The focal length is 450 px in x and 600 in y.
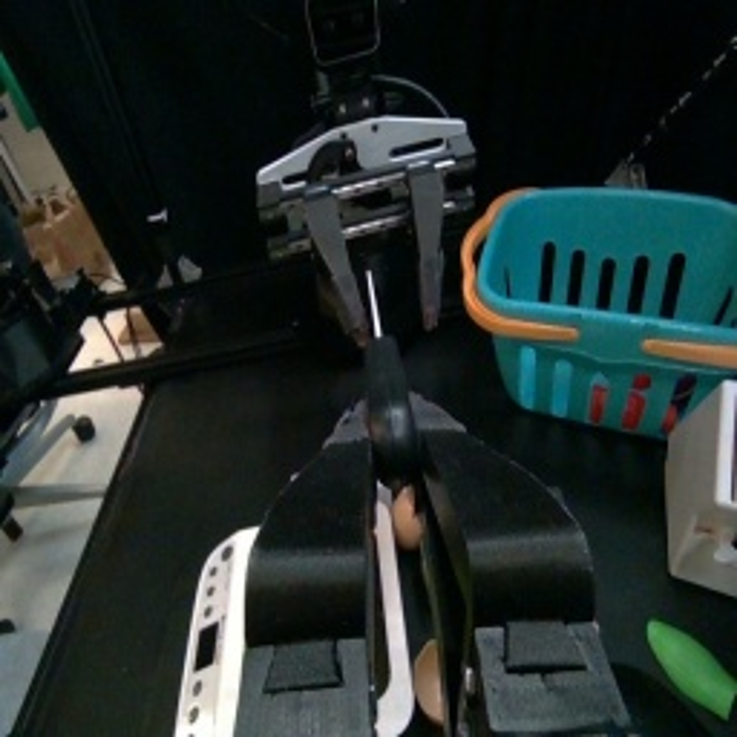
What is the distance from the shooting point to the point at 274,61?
67.2 cm

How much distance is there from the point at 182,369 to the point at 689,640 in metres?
0.63

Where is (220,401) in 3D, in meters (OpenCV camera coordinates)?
(-0.206, 0.036, 0.618)

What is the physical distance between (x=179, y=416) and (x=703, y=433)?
22.79 inches

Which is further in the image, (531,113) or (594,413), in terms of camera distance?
(531,113)

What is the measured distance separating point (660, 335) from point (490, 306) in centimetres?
14.0

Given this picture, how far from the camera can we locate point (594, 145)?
0.72 meters

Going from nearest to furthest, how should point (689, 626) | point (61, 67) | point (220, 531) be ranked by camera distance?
point (689, 626)
point (220, 531)
point (61, 67)

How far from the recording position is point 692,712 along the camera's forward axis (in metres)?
0.31

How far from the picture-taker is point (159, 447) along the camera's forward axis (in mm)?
580

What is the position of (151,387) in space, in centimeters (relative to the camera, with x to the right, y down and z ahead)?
(-32.3, 2.3, 66.1)

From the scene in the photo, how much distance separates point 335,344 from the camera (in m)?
0.63

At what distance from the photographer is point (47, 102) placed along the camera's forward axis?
70.0 cm

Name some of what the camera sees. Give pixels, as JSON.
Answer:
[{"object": "cleaver", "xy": [392, 418]}]

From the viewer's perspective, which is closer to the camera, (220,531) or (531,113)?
(220,531)

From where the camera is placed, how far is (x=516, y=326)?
410 millimetres

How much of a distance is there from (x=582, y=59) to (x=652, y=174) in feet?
0.65

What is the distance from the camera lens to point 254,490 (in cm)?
50.8
